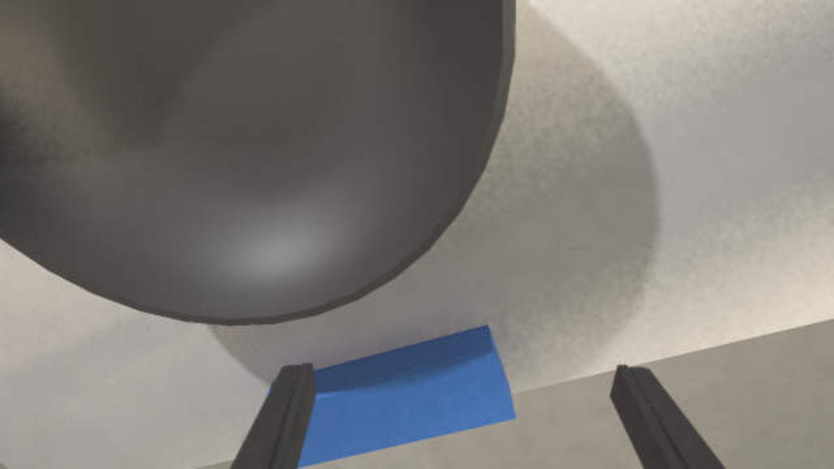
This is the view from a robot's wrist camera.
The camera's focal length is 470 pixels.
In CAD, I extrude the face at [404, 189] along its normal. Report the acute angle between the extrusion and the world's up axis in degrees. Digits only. 47
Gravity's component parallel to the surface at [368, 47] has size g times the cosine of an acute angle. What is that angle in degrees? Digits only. 86
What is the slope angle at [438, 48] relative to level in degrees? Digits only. 44
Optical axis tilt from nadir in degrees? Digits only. 26
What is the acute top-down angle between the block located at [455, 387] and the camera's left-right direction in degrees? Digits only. 19
